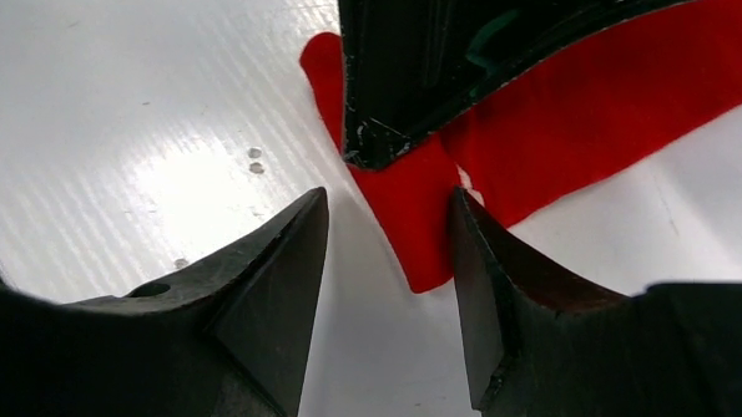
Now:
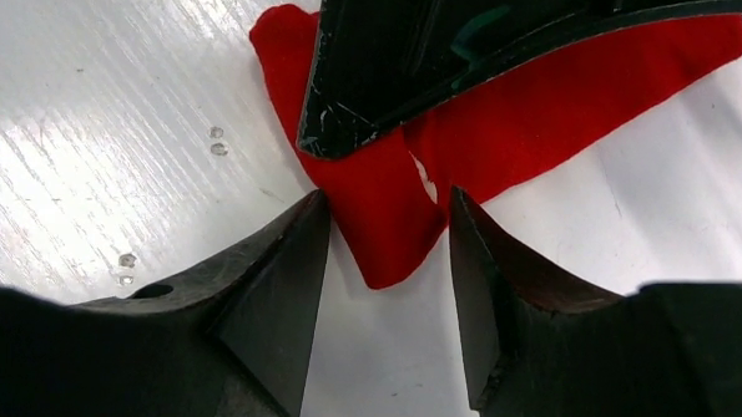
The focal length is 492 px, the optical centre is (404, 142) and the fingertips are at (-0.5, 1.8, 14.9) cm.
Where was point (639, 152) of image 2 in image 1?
[727, 157]
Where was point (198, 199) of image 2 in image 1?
[238, 213]
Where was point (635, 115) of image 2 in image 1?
[713, 117]
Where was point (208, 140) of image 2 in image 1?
[247, 160]
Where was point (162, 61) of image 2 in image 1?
[211, 93]
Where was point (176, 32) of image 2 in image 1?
[226, 67]
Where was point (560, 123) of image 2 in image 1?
[622, 130]
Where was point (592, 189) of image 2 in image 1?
[664, 198]
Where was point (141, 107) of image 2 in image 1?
[192, 133]
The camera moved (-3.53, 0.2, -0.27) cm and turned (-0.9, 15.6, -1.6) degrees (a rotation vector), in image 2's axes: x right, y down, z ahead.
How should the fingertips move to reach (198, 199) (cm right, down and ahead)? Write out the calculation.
Match in image 1: (238, 213)
Lens distortion: small
With the camera's turn undone = (238, 213) rotated by (0.9, -15.6, 1.6) degrees = (67, 208)
Disparity in x = 67 - 198 = -131 px
Pixels from centre = 67 - 404 = -337 px
Depth = (focal length * move right - pixels from centre * move ahead) / disparity = (492 * (-3.53) - (-337) * (-0.27)) / (-131) = (-1736.76 - 90.99) / (-131) = -1827.75 / (-131) = 14.0 cm
Right of the camera = (x - centre x) * depth / focal length = (198 - 404) * 14.0 / 492 = -5.9 cm
Down from the camera = (y - centre y) * depth / focal length = (199 - 142) * 14.0 / 492 = 1.6 cm
Offset = (right, down, depth) - fingertips = (-5.9, 1.6, 14.0) - (-0.5, 1.8, 14.9) = (-5.4, -0.2, -0.9) cm
Between the fingers? no
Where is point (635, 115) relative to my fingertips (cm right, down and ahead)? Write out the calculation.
Match in image 1: (713, 117)
Lens distortion: small
With the camera's turn undone = (713, 117) rotated by (0.9, -15.6, 1.6) degrees = (551, 118)
Disparity in x = 551 - 635 = -84 px
Pixels from centre = 551 - 404 = 147 px
Depth = (focal length * move right - pixels from centre * move ahead) / disparity = (492 * (-3.53) - 147 * (-0.27)) / (-84) = (-1736.76 - (-39.69)) / (-84) = -1697.07 / (-84) = 20.2 cm
Right of the camera = (x - centre x) * depth / focal length = (635 - 404) * 20.2 / 492 = 9.5 cm
Down from the camera = (y - centre y) * depth / focal length = (115 - 142) * 20.2 / 492 = -1.1 cm
Offset = (right, down, depth) - fingertips = (9.5, -1.1, 20.2) - (-0.5, 1.8, 14.9) = (10.0, -2.9, 5.3) cm
Between the fingers? no
